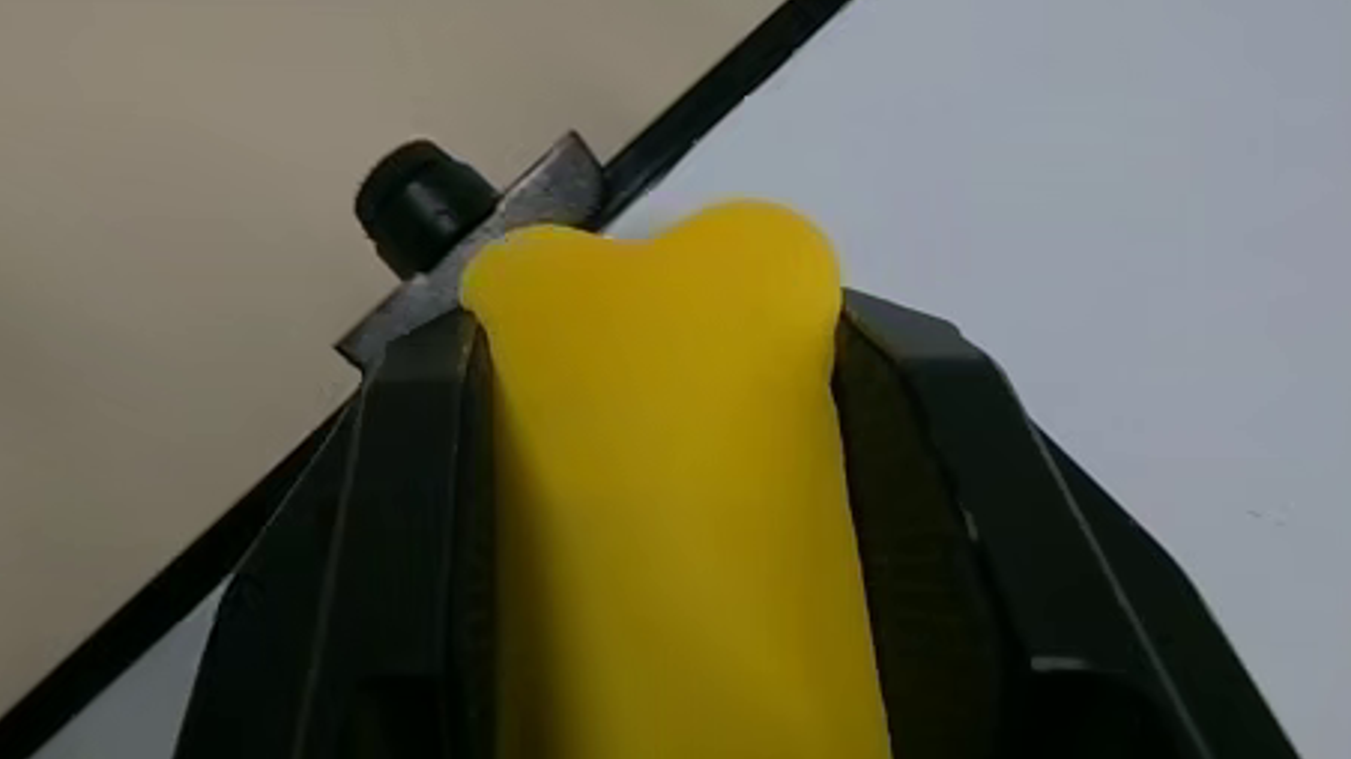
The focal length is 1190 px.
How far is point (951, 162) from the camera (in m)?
0.12
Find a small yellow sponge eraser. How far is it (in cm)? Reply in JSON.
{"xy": [694, 748], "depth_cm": 8.2}
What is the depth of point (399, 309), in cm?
12.2
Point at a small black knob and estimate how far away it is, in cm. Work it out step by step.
Position in the image: (416, 207)
Edges: (375, 245), (460, 161)
Size in pixels = sqrt((460 - 375)^2 + (245 - 161)^2) = 120 px
Physical size ≈ 1.3 cm
Depth = focal length * physical size / size in pixels = 1190 * 1.3 / 120 = 12.9 cm
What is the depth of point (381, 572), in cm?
6.6
